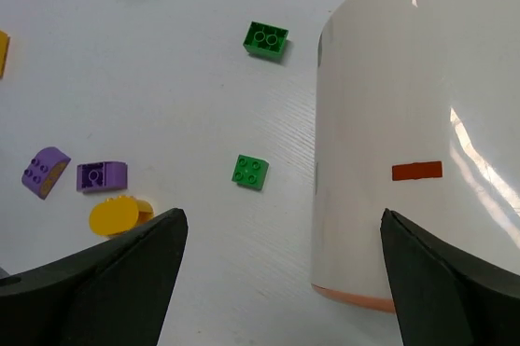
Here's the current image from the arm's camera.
If this image had been mistakenly mirrored left-to-right, on which side of the green brick at column 252, row 169 would the purple lego at column 49, row 164 appear, right or left?
[a] right [b] left
-> [a] right
In Hebrew reading order, which of the green brick at column 252, row 169 or the purple lego at column 49, row 164 would be read last?
[a] the purple lego [b] the green brick
-> [a] the purple lego
